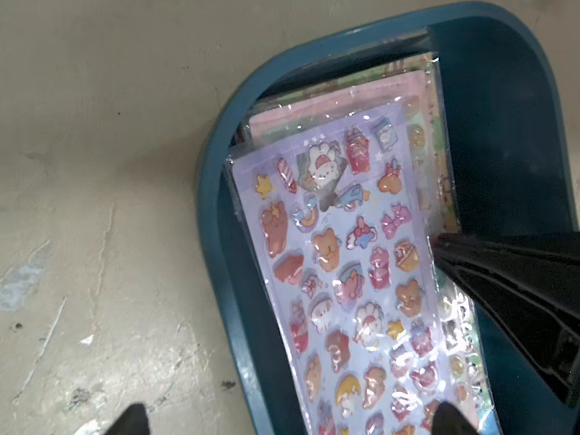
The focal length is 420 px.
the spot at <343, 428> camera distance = 19.3 centimeters
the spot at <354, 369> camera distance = 19.2 centimeters
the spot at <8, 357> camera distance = 16.8 centimeters
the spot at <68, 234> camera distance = 16.9 centimeters
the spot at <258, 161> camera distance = 15.3 centimeters
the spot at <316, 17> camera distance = 19.6 centimeters
